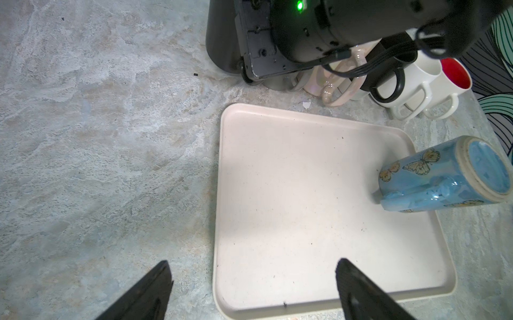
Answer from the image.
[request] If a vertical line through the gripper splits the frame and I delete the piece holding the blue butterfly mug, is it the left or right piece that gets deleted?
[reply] right
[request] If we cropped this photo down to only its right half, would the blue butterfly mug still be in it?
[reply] yes
